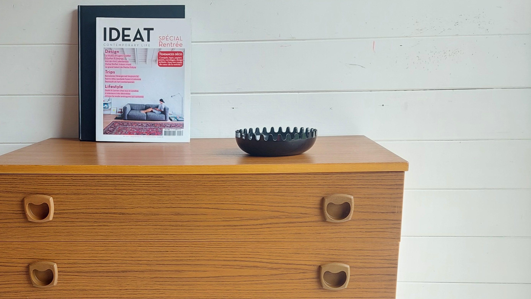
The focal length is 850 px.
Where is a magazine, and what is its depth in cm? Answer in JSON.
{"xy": [142, 80], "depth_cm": 193.8}
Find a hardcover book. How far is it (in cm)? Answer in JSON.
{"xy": [91, 43], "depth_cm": 195.4}
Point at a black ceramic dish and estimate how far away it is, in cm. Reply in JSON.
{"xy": [275, 141], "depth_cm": 166.5}
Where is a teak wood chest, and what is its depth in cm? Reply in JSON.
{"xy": [191, 263], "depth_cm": 166.9}
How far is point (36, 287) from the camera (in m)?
1.703
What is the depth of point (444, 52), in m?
1.918
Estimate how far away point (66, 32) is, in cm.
196.9
